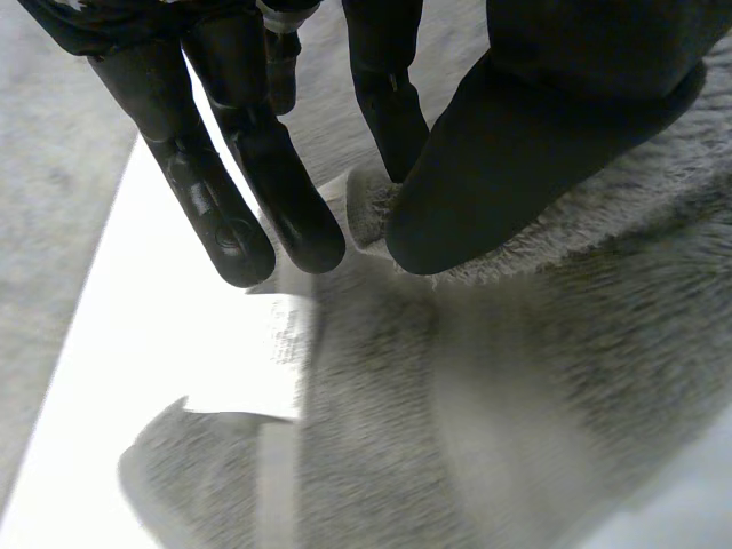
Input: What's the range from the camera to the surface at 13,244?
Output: The depth is 55.6 cm.
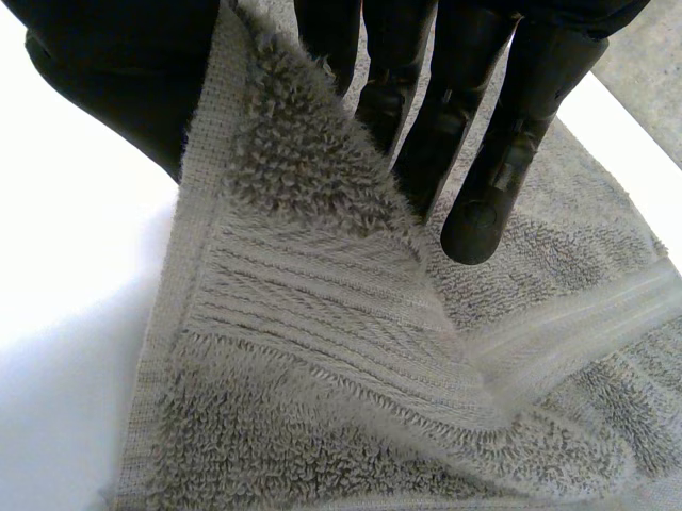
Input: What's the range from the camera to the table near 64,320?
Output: The depth is 11.3 cm.
